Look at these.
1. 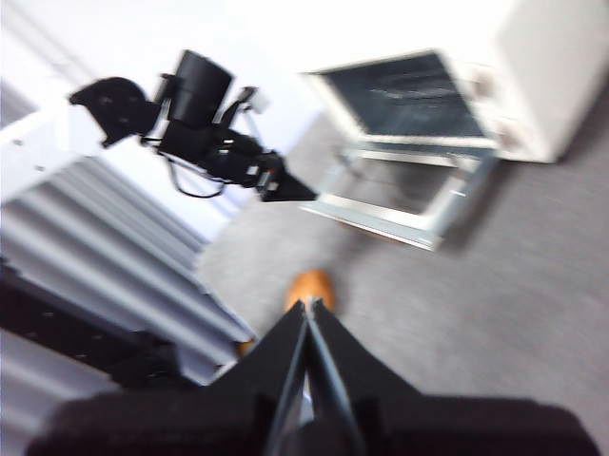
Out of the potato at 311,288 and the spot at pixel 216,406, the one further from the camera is the potato at 311,288.
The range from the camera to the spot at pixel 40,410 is 1642 mm.
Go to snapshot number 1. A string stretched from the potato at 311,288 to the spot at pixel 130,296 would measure 1290 mm.
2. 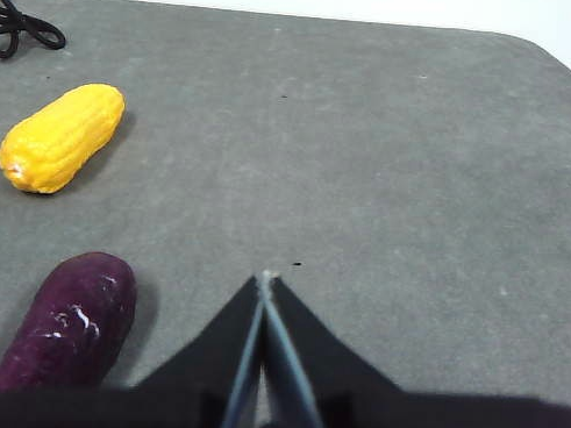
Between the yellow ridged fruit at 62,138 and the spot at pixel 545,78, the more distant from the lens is the spot at pixel 545,78.
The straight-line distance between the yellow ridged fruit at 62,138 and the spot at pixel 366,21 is 543 mm.
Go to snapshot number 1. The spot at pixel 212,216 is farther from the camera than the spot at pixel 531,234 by 1211 mm.
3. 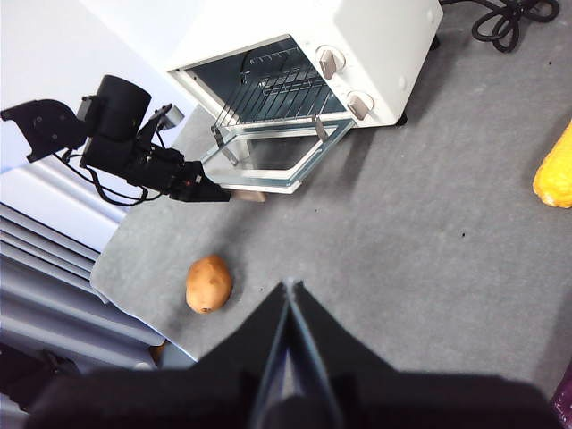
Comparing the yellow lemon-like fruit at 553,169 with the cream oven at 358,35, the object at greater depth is the cream oven.
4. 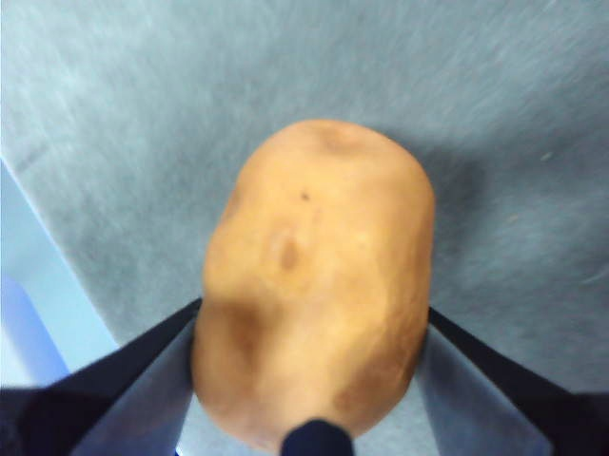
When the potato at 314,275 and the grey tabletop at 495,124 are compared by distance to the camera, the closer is the potato.
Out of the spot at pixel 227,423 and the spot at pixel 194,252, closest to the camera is the spot at pixel 227,423.
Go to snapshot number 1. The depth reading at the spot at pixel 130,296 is 1652 mm.
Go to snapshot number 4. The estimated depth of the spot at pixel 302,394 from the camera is 82 mm.
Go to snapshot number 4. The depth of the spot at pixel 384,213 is 92 mm.
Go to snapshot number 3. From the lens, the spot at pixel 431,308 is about 412 mm away.
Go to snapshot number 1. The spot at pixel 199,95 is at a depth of 470 mm.
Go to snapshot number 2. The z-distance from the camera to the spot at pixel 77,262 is 243 mm.
